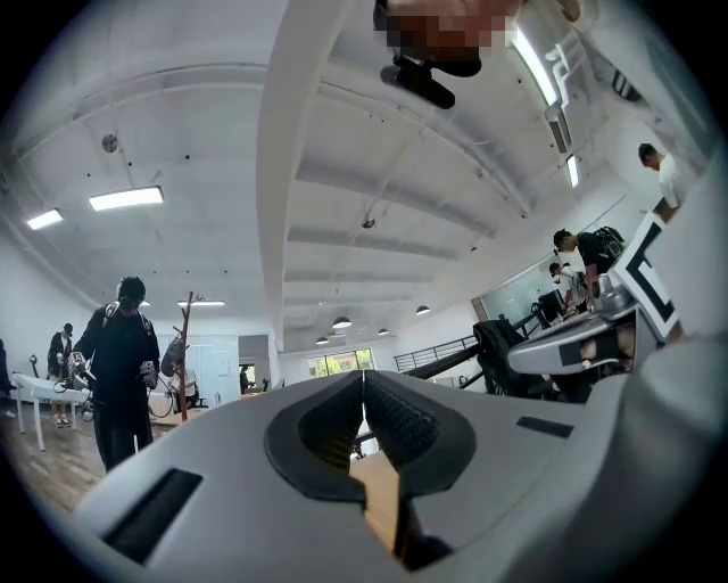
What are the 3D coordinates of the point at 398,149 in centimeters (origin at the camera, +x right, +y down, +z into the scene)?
(52.1, -211.6, 215.1)

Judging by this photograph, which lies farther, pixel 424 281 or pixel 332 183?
pixel 424 281

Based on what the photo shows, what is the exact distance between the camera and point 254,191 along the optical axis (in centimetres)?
228.3

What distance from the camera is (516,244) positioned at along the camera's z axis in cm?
460.1

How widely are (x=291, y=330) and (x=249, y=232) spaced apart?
5643 mm

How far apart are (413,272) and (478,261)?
8.202 feet

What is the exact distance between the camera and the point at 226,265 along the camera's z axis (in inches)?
141.64

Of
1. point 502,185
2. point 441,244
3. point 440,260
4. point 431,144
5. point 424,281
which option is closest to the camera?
point 431,144

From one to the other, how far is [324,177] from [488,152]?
2.759 meters

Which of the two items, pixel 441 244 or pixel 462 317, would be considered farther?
pixel 462 317

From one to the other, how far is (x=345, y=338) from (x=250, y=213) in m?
6.890

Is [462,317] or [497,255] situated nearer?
[497,255]

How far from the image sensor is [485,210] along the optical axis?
3750 millimetres

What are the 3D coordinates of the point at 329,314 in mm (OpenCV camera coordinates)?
(-1476, 1057, 7166)

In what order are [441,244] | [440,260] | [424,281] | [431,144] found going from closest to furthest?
1. [431,144]
2. [441,244]
3. [440,260]
4. [424,281]

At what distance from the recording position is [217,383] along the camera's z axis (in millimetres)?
3719

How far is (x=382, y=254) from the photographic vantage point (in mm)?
4828

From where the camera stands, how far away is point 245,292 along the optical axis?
4.808 m

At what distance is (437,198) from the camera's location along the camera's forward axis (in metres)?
3.222

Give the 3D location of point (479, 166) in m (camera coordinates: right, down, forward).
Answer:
(2.005, -2.145, 2.284)

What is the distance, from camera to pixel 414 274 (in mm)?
6558

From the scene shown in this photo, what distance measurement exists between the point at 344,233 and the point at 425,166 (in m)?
2.213

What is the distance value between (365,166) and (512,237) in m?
5.516
